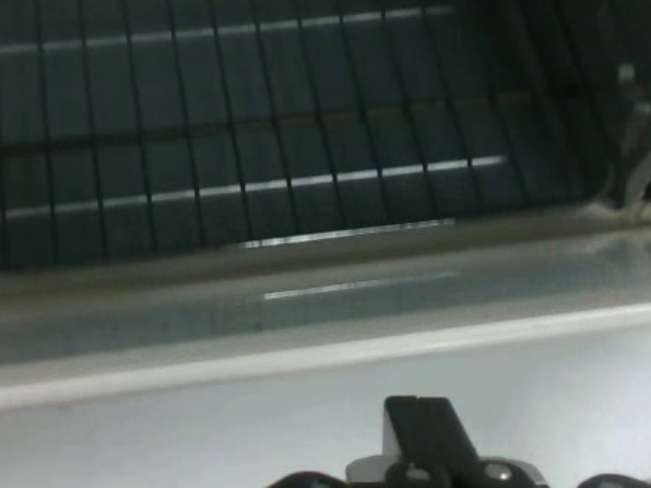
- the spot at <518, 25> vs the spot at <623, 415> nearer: spot at <623, 415>
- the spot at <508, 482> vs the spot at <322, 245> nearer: spot at <508, 482>
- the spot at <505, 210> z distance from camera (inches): 18.4
